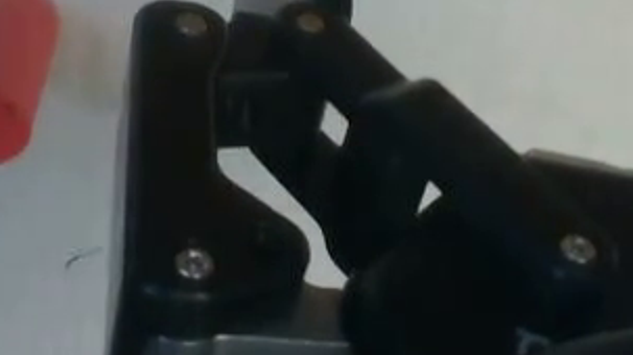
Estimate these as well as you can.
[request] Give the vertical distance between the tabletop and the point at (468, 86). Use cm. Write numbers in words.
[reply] Zero centimetres.
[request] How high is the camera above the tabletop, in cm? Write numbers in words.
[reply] Thirty-seven centimetres.
